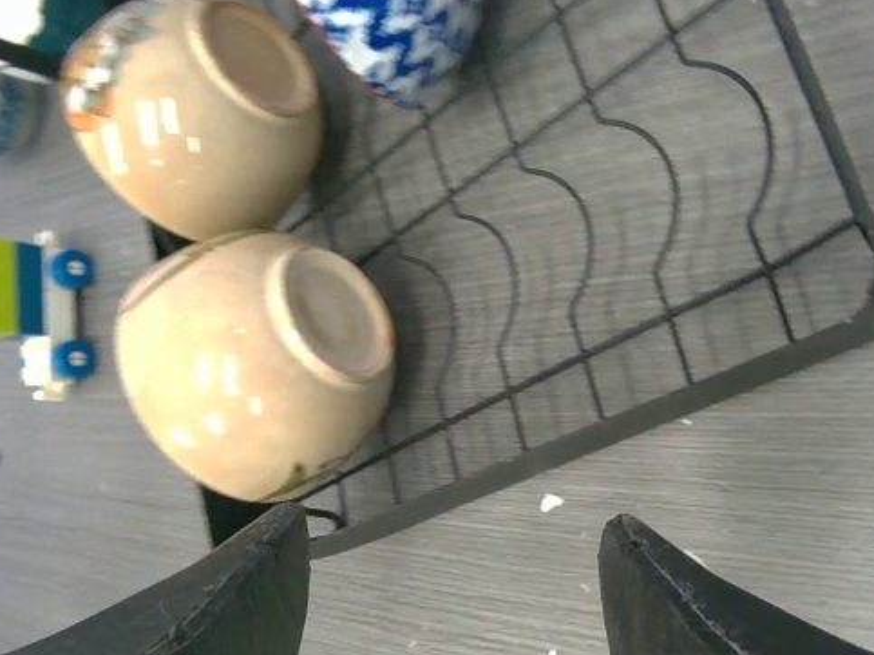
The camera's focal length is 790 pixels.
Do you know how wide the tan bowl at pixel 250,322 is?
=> About 4.1 inches, judging by the image.
